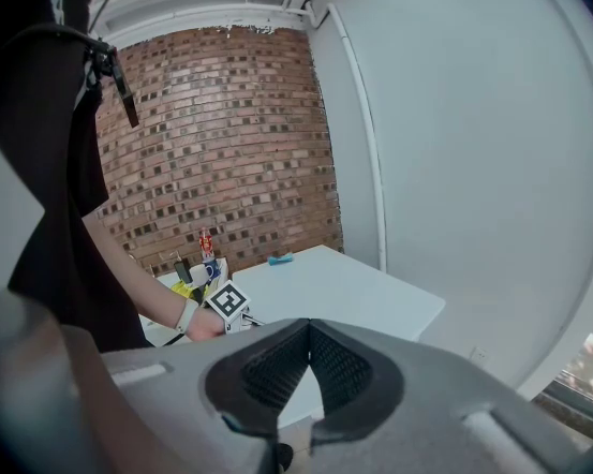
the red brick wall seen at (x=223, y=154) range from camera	84 cm.
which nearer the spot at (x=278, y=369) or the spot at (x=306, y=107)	The spot at (x=278, y=369).
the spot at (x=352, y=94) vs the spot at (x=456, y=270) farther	The spot at (x=352, y=94).
